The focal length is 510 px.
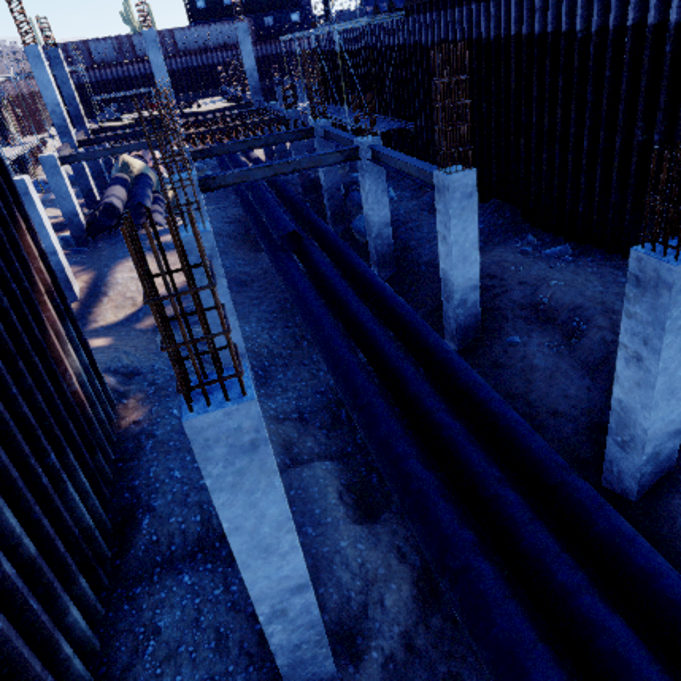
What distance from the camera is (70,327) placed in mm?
9585

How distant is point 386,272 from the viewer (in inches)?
611

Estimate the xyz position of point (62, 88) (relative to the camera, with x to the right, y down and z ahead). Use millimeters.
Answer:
(-14913, -13691, 27365)

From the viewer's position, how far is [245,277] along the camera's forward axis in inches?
729

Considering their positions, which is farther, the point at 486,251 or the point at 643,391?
the point at 486,251

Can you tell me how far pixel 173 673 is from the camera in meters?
6.81

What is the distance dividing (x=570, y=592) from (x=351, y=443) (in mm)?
5725

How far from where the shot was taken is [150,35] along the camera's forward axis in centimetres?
2321

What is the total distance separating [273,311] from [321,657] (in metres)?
10.9

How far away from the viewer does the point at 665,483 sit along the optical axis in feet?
21.9

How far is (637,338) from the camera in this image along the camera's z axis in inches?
231

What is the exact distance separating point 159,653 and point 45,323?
517 centimetres

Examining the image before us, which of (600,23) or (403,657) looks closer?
(403,657)

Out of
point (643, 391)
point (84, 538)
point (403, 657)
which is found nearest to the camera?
point (643, 391)

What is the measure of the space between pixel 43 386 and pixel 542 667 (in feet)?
24.1

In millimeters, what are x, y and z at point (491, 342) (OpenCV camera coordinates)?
(3287, 5, 10862)

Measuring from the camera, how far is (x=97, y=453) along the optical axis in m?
9.24

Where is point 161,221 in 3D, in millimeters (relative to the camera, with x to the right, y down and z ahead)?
(-7882, -5342, 22619)

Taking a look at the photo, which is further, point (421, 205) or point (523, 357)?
point (421, 205)

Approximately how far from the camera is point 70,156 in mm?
20593

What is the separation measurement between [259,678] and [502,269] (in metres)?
9.95

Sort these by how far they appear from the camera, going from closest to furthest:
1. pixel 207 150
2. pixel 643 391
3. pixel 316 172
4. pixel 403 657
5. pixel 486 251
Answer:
1. pixel 643 391
2. pixel 403 657
3. pixel 486 251
4. pixel 207 150
5. pixel 316 172

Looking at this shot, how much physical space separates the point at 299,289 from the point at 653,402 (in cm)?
845
